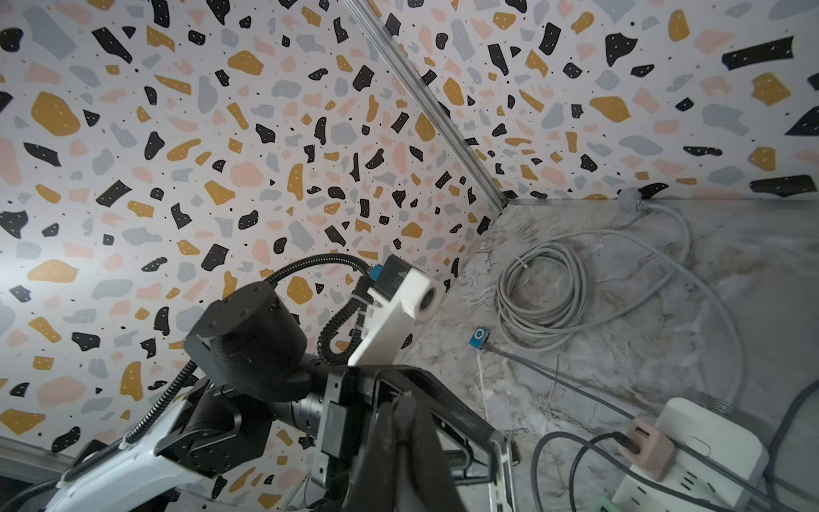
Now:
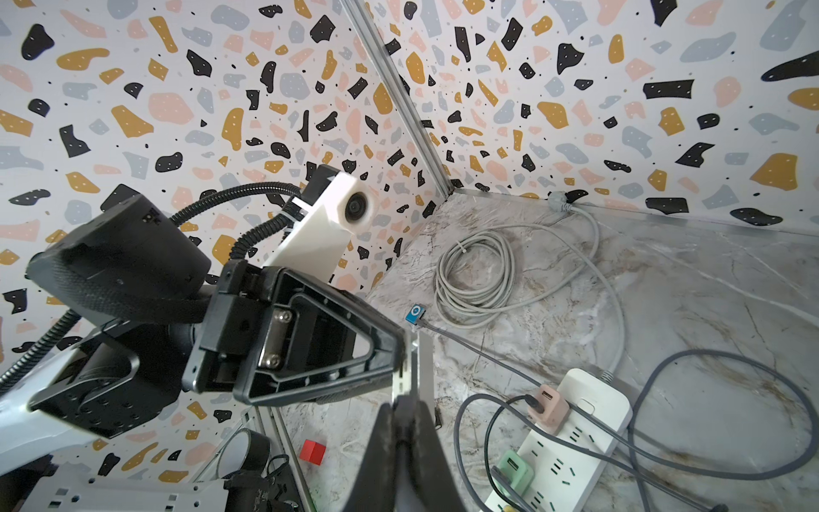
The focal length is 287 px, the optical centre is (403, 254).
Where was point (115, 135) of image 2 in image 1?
[208, 205]
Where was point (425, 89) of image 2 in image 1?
[465, 110]
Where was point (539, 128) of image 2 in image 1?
[596, 125]
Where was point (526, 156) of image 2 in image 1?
[585, 157]
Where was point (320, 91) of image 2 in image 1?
[366, 133]
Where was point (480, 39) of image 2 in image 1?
[516, 50]
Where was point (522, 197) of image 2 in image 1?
[587, 199]
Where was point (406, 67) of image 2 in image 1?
[444, 93]
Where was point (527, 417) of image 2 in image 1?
[620, 459]
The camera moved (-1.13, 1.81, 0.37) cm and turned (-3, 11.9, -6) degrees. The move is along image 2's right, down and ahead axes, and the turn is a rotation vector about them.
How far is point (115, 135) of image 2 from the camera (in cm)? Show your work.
In image 1: (208, 205)
Lens distortion: small, but non-square pixels can throw off triangulation
Depth ≈ 48.8 cm
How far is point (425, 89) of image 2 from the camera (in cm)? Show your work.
In image 1: (465, 110)
Lens distortion: small, but non-square pixels can throw off triangulation
Depth ≈ 68.1 cm
